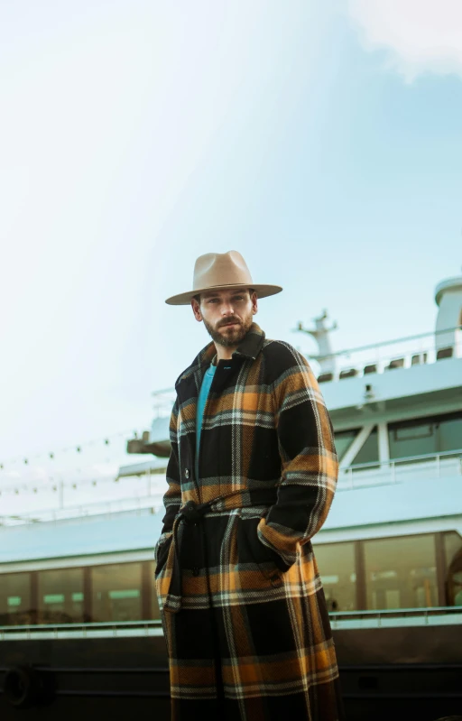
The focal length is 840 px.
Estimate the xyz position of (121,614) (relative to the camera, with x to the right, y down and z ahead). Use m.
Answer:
(-0.82, 1.89, 6.23)

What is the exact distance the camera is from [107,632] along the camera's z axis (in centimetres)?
588

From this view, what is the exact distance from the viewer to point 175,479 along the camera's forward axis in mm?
2664

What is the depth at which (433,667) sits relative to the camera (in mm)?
4383

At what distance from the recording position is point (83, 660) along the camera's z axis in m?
5.62

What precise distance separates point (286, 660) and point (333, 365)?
18.3 feet

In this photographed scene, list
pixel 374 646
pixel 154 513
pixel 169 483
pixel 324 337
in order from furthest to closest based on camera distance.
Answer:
1. pixel 324 337
2. pixel 154 513
3. pixel 374 646
4. pixel 169 483

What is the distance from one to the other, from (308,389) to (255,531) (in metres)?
0.42

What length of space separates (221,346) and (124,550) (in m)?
4.11

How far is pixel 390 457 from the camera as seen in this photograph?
6879 millimetres

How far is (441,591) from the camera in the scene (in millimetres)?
5215

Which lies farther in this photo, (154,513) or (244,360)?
(154,513)

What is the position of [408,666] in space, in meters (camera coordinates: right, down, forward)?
(0.94, 1.62, 4.43)

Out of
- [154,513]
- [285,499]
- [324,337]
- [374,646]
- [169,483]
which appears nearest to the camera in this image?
[285,499]

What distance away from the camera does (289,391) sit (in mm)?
2367

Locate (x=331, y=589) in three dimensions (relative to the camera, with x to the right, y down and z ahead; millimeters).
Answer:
(672, 1530, 5594)

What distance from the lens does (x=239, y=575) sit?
7.44 feet

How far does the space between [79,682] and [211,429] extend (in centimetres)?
375

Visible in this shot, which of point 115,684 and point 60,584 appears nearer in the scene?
point 115,684

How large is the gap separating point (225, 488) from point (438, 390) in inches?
185

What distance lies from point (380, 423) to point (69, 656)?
3.13 m

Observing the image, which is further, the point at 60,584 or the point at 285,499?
the point at 60,584

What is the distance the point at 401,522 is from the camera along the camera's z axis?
536 centimetres
